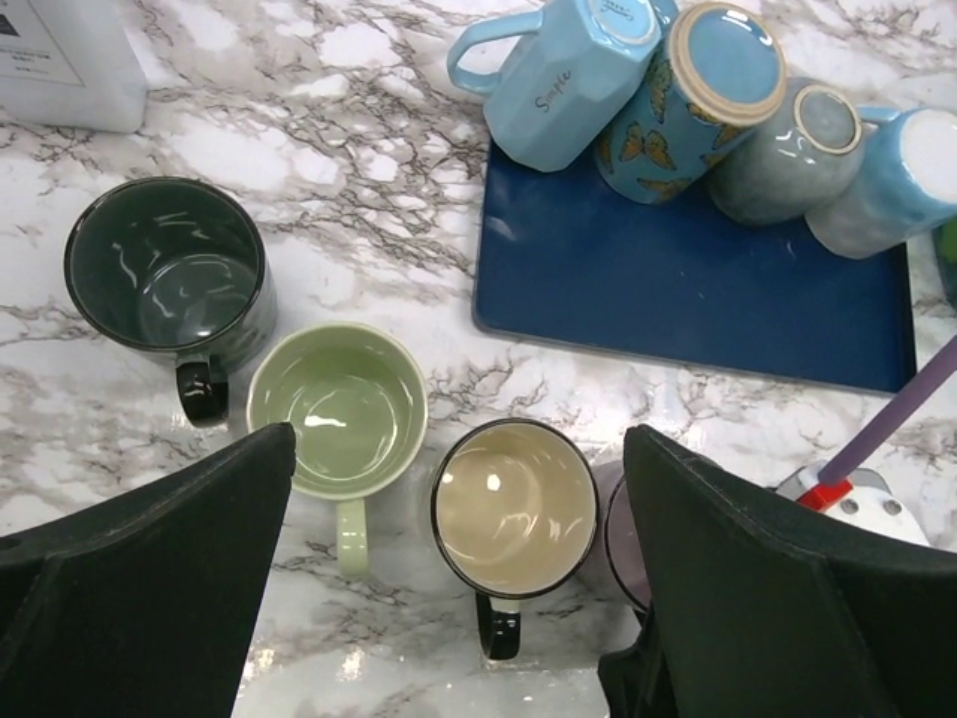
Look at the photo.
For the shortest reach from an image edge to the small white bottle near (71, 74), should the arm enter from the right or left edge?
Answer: left
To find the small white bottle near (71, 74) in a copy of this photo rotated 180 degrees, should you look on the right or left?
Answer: right
